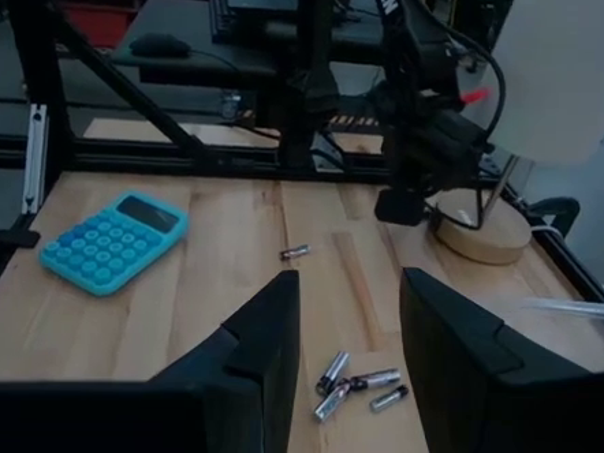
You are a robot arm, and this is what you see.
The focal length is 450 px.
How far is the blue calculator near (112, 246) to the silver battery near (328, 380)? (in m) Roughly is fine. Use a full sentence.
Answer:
As the crow flies, the blue calculator near (112, 246) to the silver battery near (328, 380) is 0.29 m.
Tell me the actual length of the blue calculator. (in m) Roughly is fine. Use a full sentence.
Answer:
The longest side of the blue calculator is approximately 0.16 m.
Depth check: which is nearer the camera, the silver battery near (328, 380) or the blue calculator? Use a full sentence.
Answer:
The nearer to the camera, of the silver battery near (328, 380) and the blue calculator, is the silver battery.
